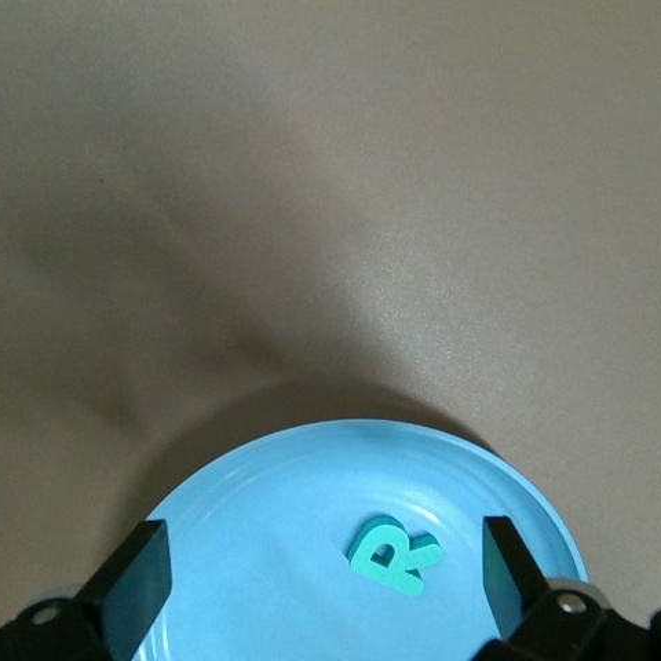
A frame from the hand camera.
left or right for the blue plate at (266, 522)
Reply in plain English. Answer: Left, no doubt.
Along the line the hand is pointing, how far ahead of the fingertips does the blue plate at (266, 522) lie? Reply in plain English. Answer: Something like 5.0 cm.
